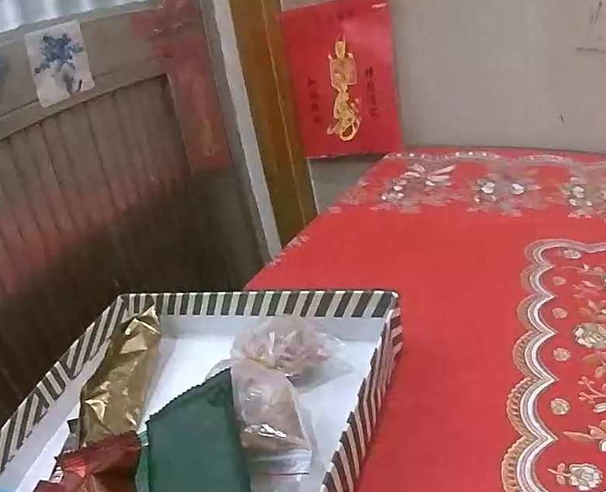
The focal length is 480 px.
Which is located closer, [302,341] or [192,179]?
[302,341]

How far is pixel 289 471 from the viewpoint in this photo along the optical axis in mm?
195

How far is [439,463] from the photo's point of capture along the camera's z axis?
0.20 m

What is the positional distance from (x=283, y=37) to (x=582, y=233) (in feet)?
1.83

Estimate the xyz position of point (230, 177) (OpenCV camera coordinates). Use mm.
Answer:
(-112, -108, 738)

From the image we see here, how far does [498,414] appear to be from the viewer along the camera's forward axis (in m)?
0.22

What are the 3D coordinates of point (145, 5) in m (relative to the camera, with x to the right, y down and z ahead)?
(-0.213, -0.320, 0.550)

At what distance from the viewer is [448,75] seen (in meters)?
0.66

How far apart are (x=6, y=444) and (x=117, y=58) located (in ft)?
1.43

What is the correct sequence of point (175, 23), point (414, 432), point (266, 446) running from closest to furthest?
point (266, 446), point (414, 432), point (175, 23)

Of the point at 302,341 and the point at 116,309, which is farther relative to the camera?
the point at 116,309

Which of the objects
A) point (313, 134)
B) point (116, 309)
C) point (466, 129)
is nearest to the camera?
point (116, 309)

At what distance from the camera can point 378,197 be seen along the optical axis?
538 millimetres

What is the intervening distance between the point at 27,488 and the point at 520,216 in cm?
46.6

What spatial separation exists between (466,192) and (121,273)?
0.41 metres

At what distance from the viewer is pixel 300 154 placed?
80.4 cm

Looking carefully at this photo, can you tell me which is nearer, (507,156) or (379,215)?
(379,215)

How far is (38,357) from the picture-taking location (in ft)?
1.44

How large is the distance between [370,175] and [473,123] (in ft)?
0.63

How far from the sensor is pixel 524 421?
0.695 feet

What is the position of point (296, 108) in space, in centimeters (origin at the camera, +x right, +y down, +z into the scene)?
(-1.7, -22.9, 77.8)

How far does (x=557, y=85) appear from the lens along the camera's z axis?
58.9cm

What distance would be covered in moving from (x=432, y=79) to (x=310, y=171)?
10.29 inches
